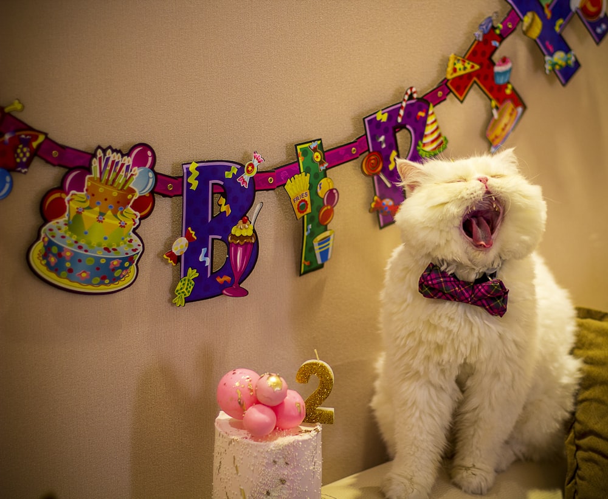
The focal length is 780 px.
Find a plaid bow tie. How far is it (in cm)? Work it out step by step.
Pixel: (464, 290)
Endpoints: (419, 279), (506, 301)
Size in the image = √((506 - 419)² + (301 - 279)²) = 90 px
True size ≈ 9.1 cm
Depth = focal length × true size / size in the image = 780 × 9.1 / 90 = 78.9 cm
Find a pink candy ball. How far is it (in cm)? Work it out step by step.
Pixel: (237, 392)
Endpoints: (229, 415), (245, 369)
Size in the image = √((245 - 229)² + (415 - 369)²) = 49 px
True size ≈ 4.7 cm
Depth = focal length × true size / size in the image = 780 × 4.7 / 49 = 74.8 cm
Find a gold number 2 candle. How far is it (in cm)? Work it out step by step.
Pixel: (318, 392)
Endpoints: (315, 351), (321, 423)
Size in the image = √((321 - 315)² + (423 - 351)²) = 72 px
True size ≈ 7.3 cm
Depth = focal length × true size / size in the image = 780 × 7.3 / 72 = 79.1 cm
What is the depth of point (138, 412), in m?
0.804
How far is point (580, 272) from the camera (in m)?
1.158
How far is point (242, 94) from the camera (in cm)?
83.3
